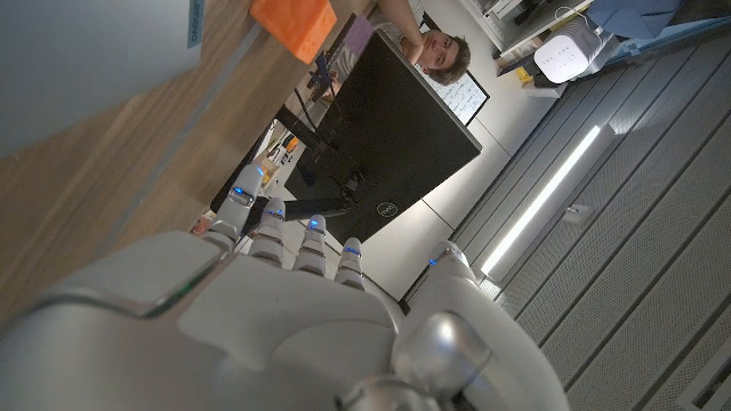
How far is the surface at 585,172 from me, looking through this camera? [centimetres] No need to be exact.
213 centimeters
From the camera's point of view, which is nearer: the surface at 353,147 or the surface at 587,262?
The surface at 353,147
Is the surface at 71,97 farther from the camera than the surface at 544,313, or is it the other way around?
The surface at 544,313
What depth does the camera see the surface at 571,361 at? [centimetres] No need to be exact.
139 centimeters
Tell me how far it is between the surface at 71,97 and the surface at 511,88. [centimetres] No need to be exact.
383 centimeters
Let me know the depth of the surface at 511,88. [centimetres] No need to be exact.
315 centimeters
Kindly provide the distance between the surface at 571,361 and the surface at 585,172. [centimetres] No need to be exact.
148 centimeters
